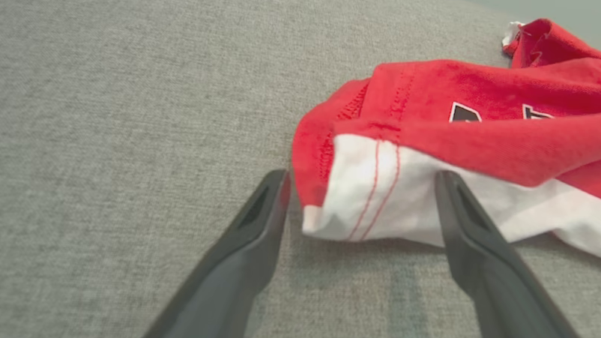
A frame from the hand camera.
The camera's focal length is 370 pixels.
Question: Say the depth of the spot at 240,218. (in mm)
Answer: Roughly 88 mm

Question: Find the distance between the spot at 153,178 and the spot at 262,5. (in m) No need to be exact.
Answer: Roughly 0.13 m

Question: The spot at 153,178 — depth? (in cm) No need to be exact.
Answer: Roughly 13 cm

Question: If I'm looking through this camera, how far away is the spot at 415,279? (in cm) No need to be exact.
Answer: Roughly 12 cm

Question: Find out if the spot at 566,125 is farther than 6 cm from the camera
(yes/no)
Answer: Yes

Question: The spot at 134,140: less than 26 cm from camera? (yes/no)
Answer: Yes

